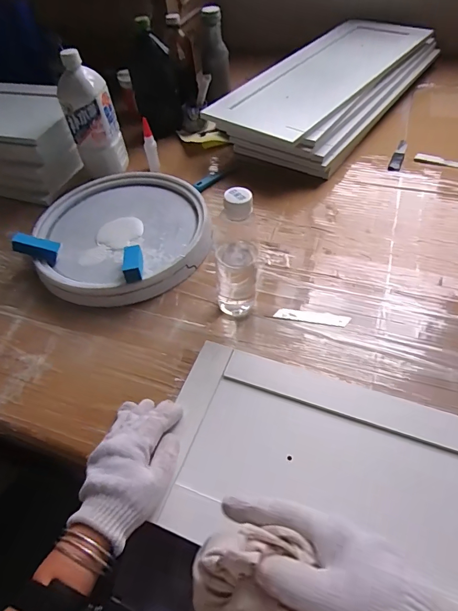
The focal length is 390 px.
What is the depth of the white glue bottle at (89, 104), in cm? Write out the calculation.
Edge pixels: (68, 48), (109, 175)
Actual span ≈ 24.8 cm
Apparent span = √((109 − 68)² + (175 − 48)²) = 133 px
Distance = focal length × actual span ÷ apparent span = 390 × 24.8 ÷ 133 = 72.7 cm
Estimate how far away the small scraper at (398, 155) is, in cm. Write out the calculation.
Edge pixels: (404, 140), (392, 171)
Actual span ≈ 6.7 cm
Apparent span = √((404 − 392)² + (171 − 140)²) = 33 px
Distance = focal length × actual span ÷ apparent span = 390 × 6.7 ÷ 33 = 79.2 cm
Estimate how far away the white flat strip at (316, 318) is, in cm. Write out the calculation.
Edge pixels: (274, 313), (349, 321)
Actual span ≈ 10.6 cm
Apparent span = √((349 − 274)² + (321 − 313)²) = 75 px
Distance = focal length × actual span ÷ apparent span = 390 × 10.6 ÷ 75 = 55.1 cm
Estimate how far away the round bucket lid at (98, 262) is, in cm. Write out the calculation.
Edge pixels: (32, 233), (211, 233)
Actual span ≈ 30.3 cm
Apparent span = 211 − 32 = 179 px
Distance = focal length × actual span ÷ apparent span = 390 × 30.3 ÷ 179 = 66.0 cm
